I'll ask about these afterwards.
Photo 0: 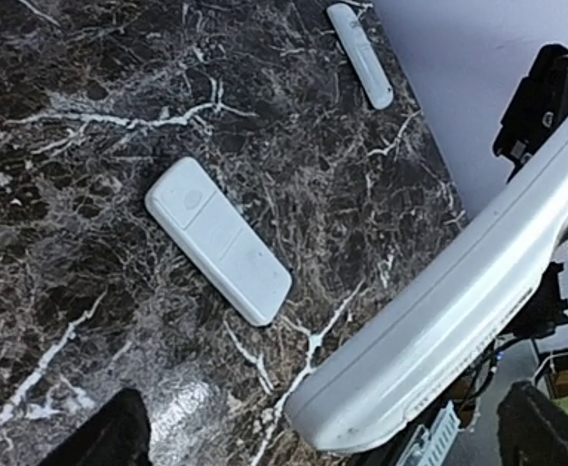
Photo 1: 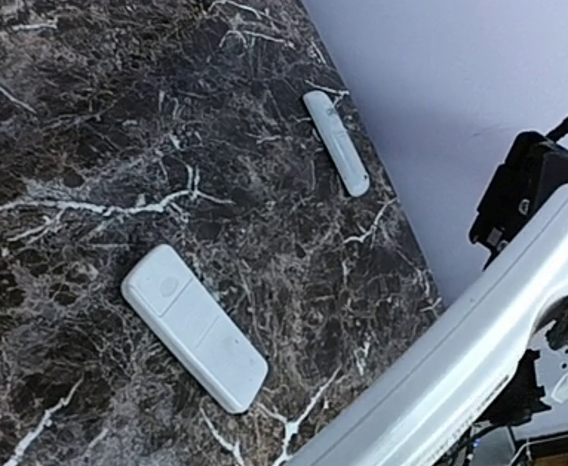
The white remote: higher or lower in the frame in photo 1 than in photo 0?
lower
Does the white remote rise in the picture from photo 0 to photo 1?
no
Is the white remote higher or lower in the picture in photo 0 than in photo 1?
higher
